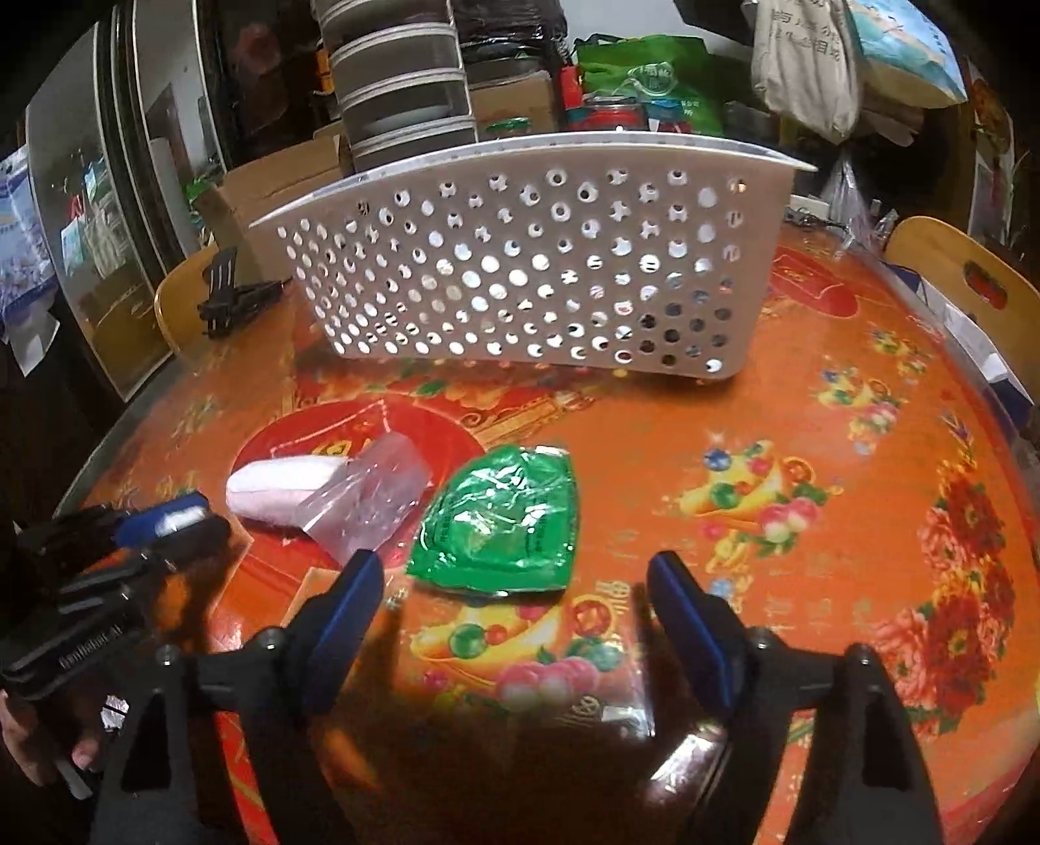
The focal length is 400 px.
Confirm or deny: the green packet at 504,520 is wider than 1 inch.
yes
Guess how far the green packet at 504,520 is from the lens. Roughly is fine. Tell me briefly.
I'd say 6 inches.
